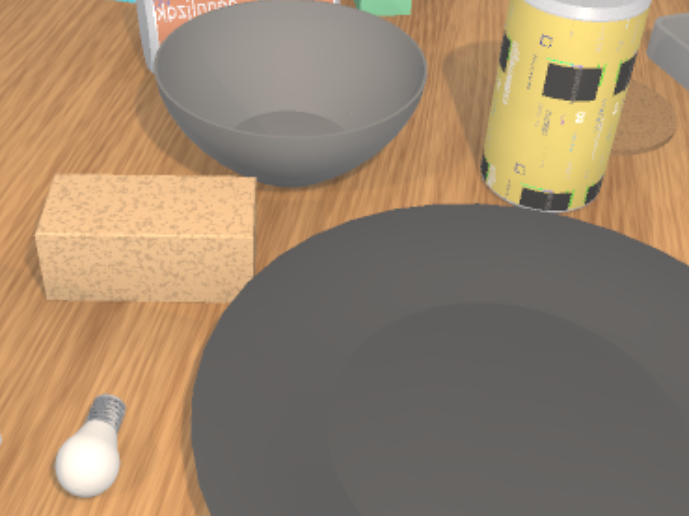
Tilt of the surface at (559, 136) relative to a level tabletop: 90 deg
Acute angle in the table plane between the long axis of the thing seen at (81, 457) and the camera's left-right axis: 84 deg
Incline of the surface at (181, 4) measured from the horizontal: 46 deg
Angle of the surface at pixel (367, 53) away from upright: 27 deg
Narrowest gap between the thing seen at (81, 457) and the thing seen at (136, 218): 7.1 cm
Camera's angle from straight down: 48 deg
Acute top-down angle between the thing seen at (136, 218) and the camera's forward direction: 85 deg
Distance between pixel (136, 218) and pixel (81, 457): 11.9 cm
